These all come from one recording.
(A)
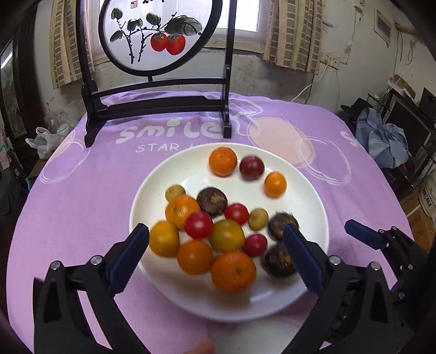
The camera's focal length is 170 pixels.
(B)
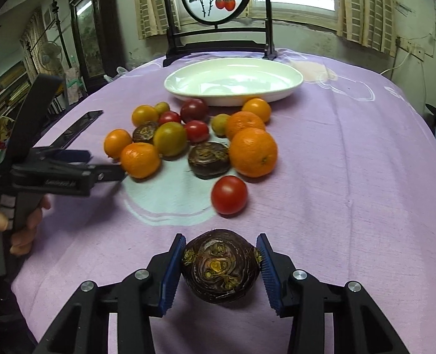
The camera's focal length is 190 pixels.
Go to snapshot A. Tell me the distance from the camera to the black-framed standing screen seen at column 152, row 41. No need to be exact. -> Close to 0.23 meters.
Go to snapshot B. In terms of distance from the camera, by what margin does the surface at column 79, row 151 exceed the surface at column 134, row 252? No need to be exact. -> Just about 0.09 meters.
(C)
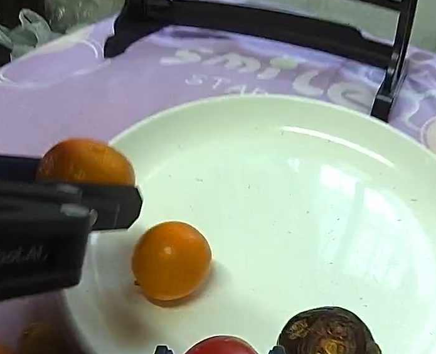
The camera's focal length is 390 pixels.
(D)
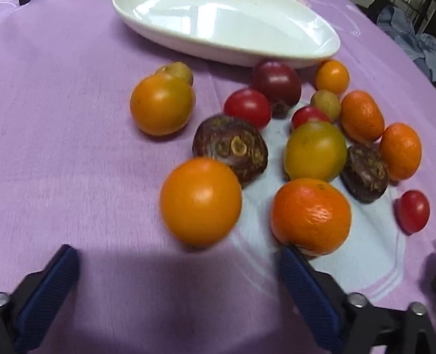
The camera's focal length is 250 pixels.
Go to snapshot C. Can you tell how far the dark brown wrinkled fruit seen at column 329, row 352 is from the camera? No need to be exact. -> It's about 0.14 meters away.
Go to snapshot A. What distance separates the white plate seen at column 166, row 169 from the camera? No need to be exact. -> Somewhere near 0.24 meters.
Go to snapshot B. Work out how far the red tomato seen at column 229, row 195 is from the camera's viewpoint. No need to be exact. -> Looks like 0.14 meters.
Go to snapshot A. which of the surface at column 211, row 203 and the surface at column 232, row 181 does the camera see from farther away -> The surface at column 232, row 181 sits farther back.
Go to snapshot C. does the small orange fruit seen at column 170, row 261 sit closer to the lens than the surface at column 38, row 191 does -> No.
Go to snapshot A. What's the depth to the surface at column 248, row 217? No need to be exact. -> Its depth is about 0.20 meters.
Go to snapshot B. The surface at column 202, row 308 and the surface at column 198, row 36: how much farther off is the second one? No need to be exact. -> By about 0.94 meters.
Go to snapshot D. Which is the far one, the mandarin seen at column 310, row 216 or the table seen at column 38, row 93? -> My answer is the table.
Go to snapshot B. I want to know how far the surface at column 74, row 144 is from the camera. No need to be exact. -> It's 0.29 meters away.
